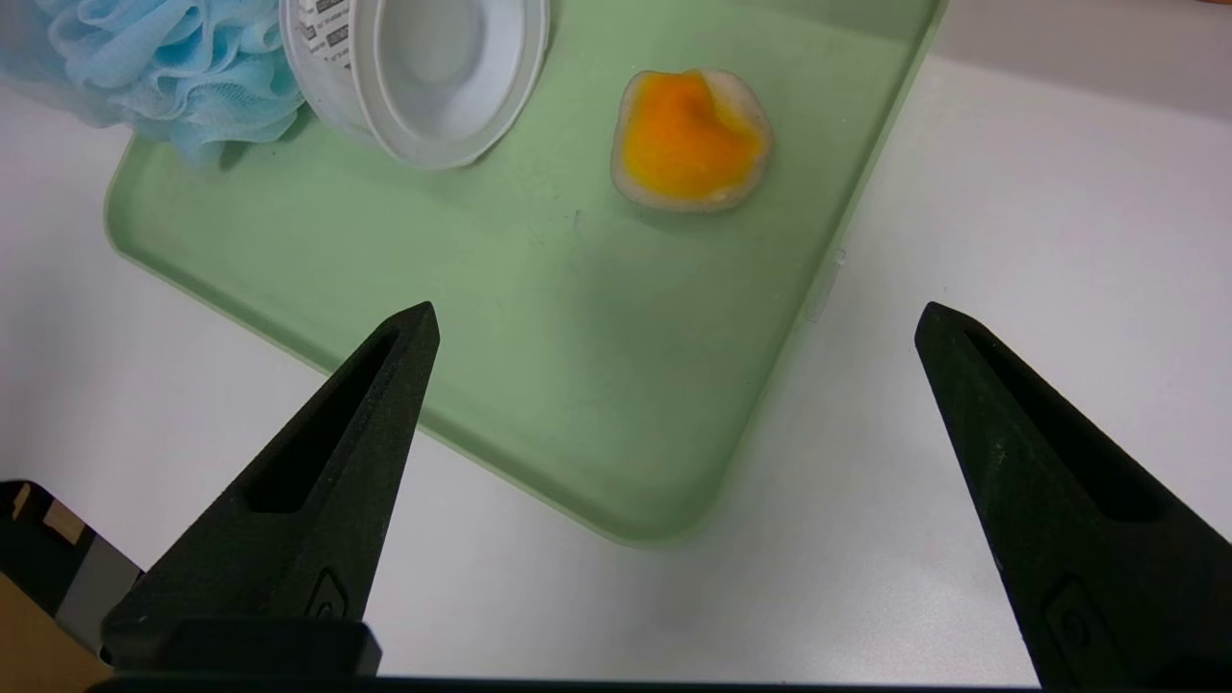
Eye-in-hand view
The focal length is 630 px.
the orange-and-white bun physical width (inches): 2.3
the orange-and-white bun distance to camera (inches): 8.9
distance camera to the green tray (inches): 10.4
